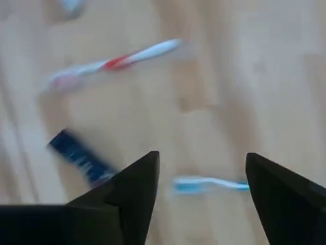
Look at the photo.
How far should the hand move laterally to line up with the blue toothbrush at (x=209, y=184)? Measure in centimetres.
Approximately 2 centimetres right.
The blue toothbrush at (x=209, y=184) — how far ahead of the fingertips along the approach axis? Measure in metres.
Close to 0.13 metres.
